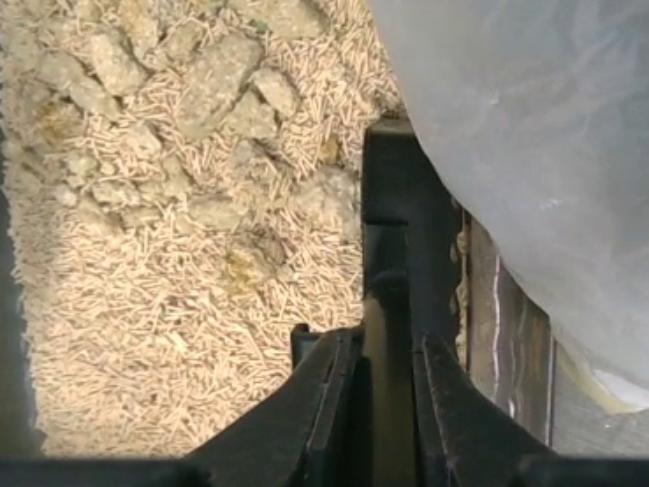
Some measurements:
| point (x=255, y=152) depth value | 11.5 inches. |
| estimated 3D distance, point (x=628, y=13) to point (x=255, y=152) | 8.5 inches. |
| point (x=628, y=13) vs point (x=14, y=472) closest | Point (x=14, y=472). |
